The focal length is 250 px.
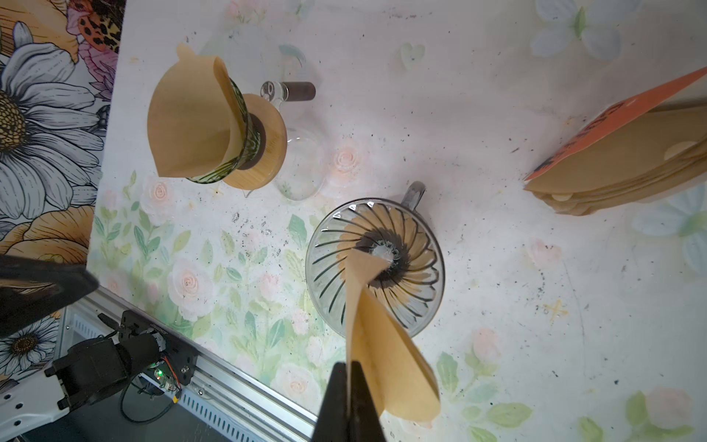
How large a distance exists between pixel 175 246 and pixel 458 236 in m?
0.505

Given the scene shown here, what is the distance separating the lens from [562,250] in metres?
0.299

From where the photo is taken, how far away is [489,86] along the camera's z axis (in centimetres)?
31.5

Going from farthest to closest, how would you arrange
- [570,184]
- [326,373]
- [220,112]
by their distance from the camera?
[326,373], [570,184], [220,112]

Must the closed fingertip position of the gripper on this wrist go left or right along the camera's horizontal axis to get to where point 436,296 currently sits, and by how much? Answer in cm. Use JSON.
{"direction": "right", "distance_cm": 6.8}

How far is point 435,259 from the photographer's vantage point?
184mm

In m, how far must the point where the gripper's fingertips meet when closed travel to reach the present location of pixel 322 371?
0.346

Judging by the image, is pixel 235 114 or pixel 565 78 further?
pixel 565 78

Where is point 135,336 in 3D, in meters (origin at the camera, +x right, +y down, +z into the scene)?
(-0.431, 0.194, 0.504)

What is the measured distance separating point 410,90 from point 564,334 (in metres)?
0.352

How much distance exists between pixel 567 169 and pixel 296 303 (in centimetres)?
38.5

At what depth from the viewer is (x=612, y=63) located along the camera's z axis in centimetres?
27.9

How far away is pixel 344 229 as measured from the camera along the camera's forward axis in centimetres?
21.5

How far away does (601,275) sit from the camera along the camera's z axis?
0.289 metres

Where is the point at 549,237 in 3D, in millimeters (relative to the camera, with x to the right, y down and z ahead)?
(248, 4, 303)

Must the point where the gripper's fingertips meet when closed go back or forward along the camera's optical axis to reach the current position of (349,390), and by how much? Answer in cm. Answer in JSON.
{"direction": "back", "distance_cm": 1.8}

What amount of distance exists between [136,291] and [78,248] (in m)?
0.229

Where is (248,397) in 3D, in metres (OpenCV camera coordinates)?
(-0.176, 0.274, 0.443)

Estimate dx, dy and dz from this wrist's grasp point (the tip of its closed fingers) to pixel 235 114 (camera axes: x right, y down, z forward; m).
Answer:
(-0.091, -0.143, 0.111)

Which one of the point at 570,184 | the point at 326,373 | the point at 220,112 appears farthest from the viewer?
the point at 326,373

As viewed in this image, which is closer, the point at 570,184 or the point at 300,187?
the point at 570,184

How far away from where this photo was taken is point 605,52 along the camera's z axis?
28.1 centimetres

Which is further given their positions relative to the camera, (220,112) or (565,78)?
(565,78)

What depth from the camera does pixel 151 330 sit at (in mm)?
492

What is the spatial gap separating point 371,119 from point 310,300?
0.909ft

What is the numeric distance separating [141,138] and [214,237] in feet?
0.838

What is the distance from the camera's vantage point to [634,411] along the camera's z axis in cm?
28.5
